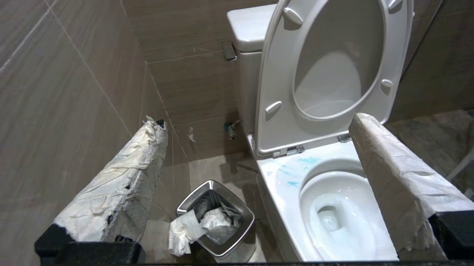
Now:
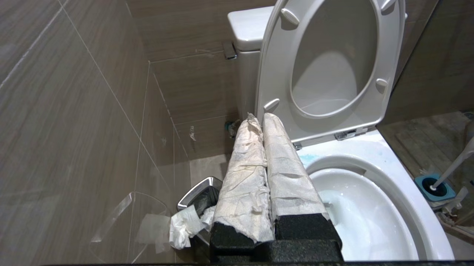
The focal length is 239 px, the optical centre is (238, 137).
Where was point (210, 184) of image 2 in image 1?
[210, 187]
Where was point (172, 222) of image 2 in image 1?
[171, 229]
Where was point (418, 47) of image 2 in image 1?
[422, 45]
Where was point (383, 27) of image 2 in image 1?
[390, 26]
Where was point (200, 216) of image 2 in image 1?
[199, 221]
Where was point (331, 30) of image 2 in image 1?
[336, 29]
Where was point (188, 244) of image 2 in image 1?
[188, 251]
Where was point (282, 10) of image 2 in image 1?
[285, 9]
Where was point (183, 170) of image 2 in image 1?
[182, 171]
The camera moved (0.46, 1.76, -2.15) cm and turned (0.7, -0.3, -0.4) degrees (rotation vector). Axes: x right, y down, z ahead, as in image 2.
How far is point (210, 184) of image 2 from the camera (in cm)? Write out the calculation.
In image 1: (210, 187)
Lens distortion: small
Corrected for the turn = (210, 187) rotated by (-0.7, 0.3, 0.4) degrees = (211, 190)
Disparity in y = 190 - 184 = 6 px, too small to triangulate
Estimated depth ≈ 81.8 cm
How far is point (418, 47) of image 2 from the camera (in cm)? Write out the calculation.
In image 1: (422, 45)
Lens distortion: small
Corrected for the turn = (422, 45) rotated by (-0.7, 0.3, 0.4) degrees = (424, 49)
Disparity in x = 424 - 418 = 6 px, too small to triangulate
Estimated depth ≈ 92.2 cm
